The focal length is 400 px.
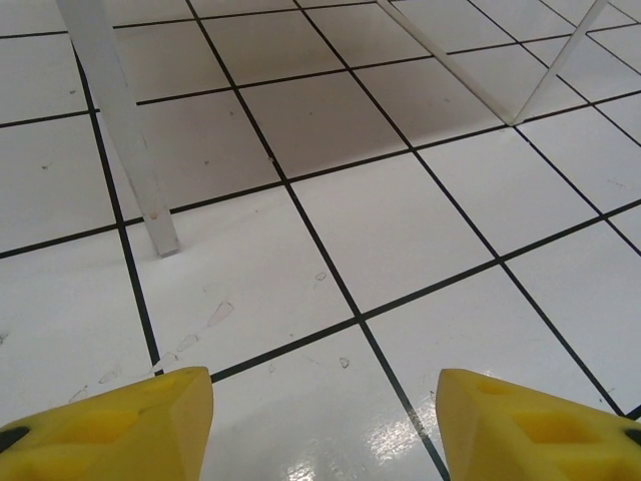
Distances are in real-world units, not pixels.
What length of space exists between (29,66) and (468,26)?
15.53 inches

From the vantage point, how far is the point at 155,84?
28.9cm

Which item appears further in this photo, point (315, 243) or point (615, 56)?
point (615, 56)

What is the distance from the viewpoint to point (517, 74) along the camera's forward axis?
0.367 meters

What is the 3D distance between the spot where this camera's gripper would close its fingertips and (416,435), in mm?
110

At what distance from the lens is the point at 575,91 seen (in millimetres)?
367

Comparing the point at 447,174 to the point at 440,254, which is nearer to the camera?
the point at 440,254

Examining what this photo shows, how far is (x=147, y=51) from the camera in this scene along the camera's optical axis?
0.309 m

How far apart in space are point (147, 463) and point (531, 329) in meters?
0.214

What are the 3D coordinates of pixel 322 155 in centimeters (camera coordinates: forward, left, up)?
(27.1, -0.2, 5.9)

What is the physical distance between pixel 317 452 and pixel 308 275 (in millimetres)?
88

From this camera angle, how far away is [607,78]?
1.264 feet

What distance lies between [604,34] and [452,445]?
0.536 meters

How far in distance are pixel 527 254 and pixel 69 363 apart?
25.8 cm

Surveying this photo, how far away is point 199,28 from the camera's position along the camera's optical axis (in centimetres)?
33.6

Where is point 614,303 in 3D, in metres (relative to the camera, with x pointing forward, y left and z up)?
(0.236, -0.178, -0.036)

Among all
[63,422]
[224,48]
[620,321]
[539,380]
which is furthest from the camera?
[224,48]

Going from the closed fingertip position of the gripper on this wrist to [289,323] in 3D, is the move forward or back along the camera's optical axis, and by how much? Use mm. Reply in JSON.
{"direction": "forward", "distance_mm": 108}

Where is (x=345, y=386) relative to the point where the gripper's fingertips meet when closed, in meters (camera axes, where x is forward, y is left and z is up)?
(0.094, -0.011, -0.034)

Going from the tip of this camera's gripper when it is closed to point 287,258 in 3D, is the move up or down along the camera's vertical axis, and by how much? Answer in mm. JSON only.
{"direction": "up", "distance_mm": 26}

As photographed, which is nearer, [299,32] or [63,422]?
[63,422]

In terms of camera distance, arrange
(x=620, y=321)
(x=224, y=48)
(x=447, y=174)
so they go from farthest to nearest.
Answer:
(x=224, y=48)
(x=447, y=174)
(x=620, y=321)

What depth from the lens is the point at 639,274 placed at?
0.251 meters

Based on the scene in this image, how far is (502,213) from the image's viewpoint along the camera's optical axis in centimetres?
26.4

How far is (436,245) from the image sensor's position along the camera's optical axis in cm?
24.2

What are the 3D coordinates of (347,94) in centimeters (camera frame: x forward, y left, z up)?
(31.3, -2.3, 11.7)

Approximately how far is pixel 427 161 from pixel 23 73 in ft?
0.957
